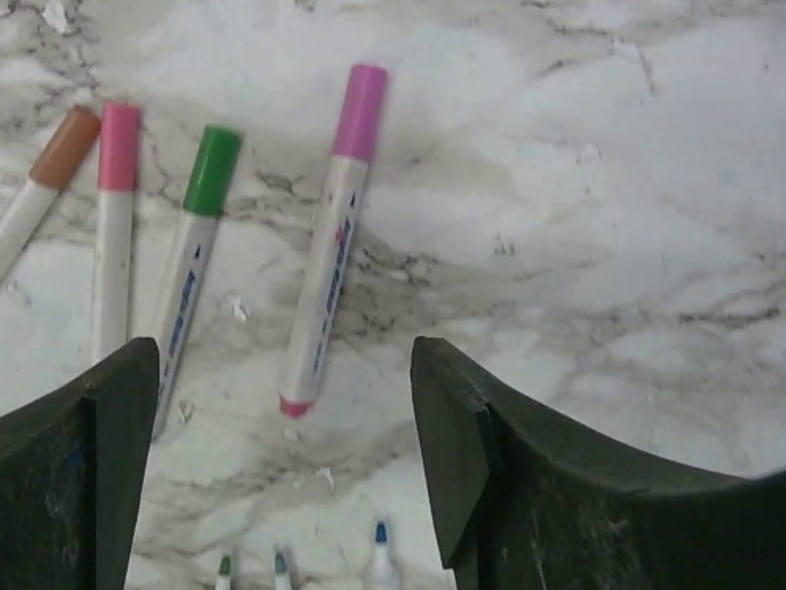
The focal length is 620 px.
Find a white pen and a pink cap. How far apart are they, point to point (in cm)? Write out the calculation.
White pen: at (52, 171), depth: about 22.0 cm
Pink cap: at (365, 87), depth: about 20.2 cm
Difference in the image plane: about 11.2 cm
Depth difference = 22.0 - 20.2 = 1.8 cm
Distance = sqrt(difference in the image plane^2 + depth difference^2) = sqrt(11.2^2 + 1.8^2) = 11.3 cm
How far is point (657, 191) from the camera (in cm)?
20.1
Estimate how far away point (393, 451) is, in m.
0.226
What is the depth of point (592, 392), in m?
0.213
